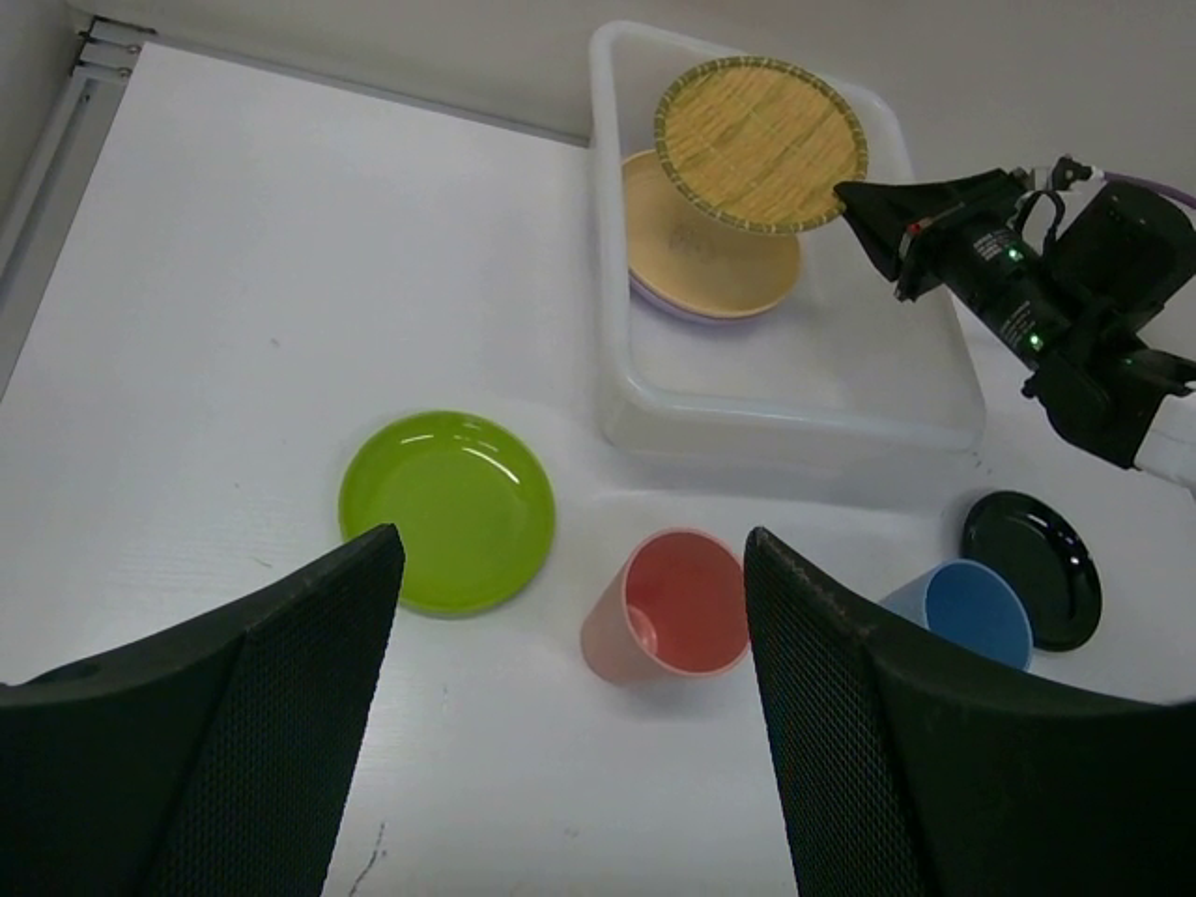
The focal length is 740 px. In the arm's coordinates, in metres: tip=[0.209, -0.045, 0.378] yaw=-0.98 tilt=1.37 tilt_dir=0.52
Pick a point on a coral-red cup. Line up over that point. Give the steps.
Coral-red cup: pixel (669, 617)
Where the gripper would land: (404, 736)
Offset right in the picture ≈ 0.169 m
Offset up in the picture ≈ 0.082 m
Picture right, in the arm's axes = (cos(yaw), sin(yaw)) = (cos(-0.98), sin(-0.98)) = (0.557, -0.830)
Picture up, in the arm's axes = (-sin(yaw), cos(yaw)) = (0.830, 0.557)
Move = offset right × picture right + offset up × picture up = 0.169 × (0.557, -0.830) + 0.082 × (0.830, 0.557) = (0.162, -0.095) m
Target = tip + move = (0.209, -0.045) + (0.162, -0.095) = (0.371, -0.140) m
Distance to move = √(0.162² + (-0.095)²) = 0.188 m
Already lined up (within 0.02 m)? 0.188 ≥ 0.02, so no
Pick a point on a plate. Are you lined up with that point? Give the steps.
Plate: pixel (462, 490)
Where the gripper would land: (404, 736)
Offset right in the picture ≈ 0.021 m
Offset up in the picture ≈ 0.169 m
Picture right, in the arm's axes = (cos(yaw), sin(yaw)) = (cos(-0.98), sin(-0.98)) = (0.557, -0.830)
Picture up, in the arm's axes = (-sin(yaw), cos(yaw)) = (0.830, 0.557)
Move = offset right × picture right + offset up × picture up = 0.021 × (0.557, -0.830) + 0.169 × (0.830, 0.557) = (0.152, 0.077) m
Target = tip + move = (0.209, -0.045) + (0.152, 0.077) = (0.361, 0.032) m
Distance to move = √(0.152² + 0.077²) = 0.170 m
Lined up (within 0.02 m)? 0.170 ≥ 0.02, so no
